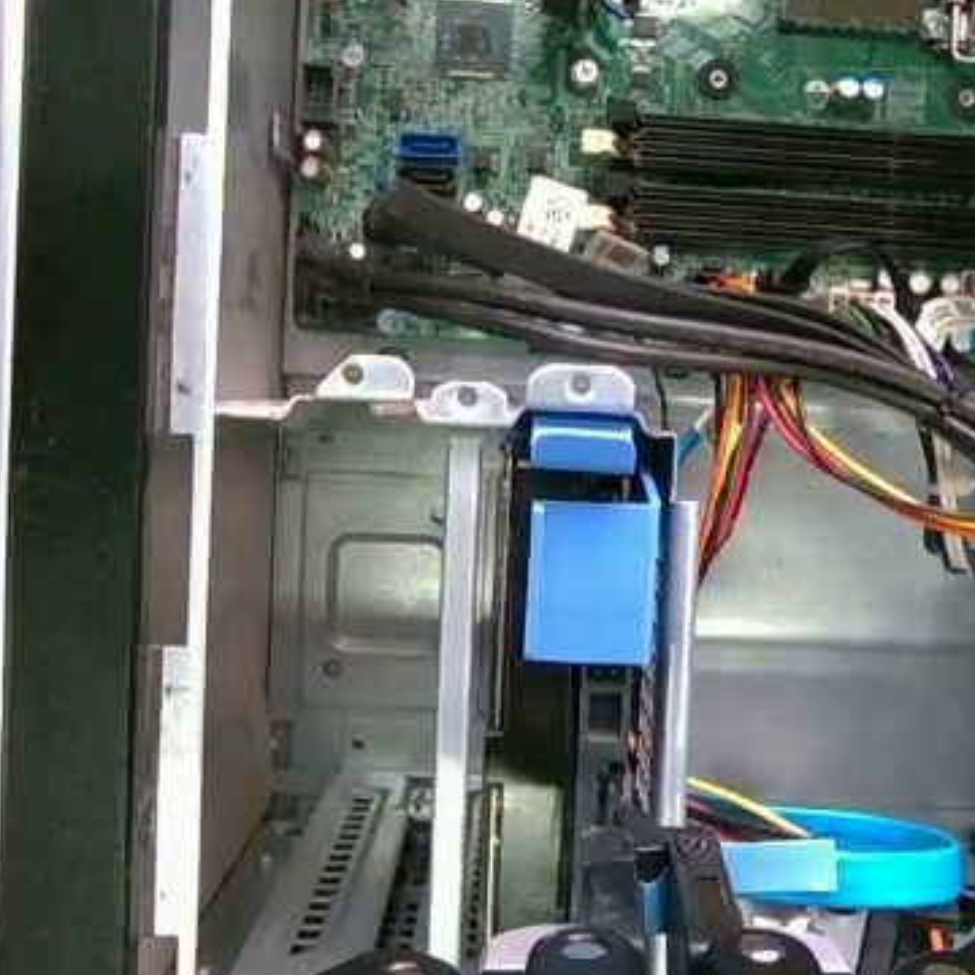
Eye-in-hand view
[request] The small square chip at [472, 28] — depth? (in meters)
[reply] 0.308 meters
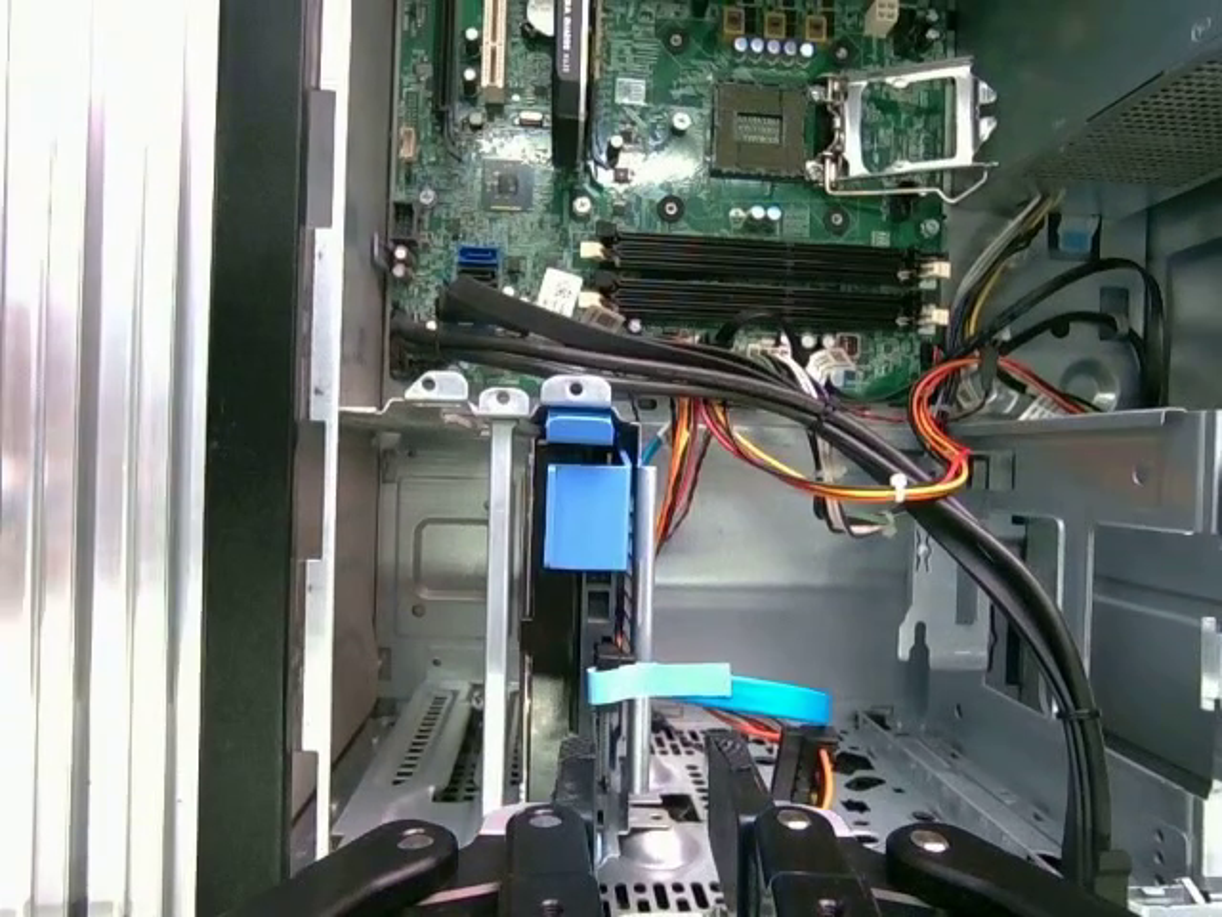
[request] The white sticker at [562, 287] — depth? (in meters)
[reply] 0.258 meters
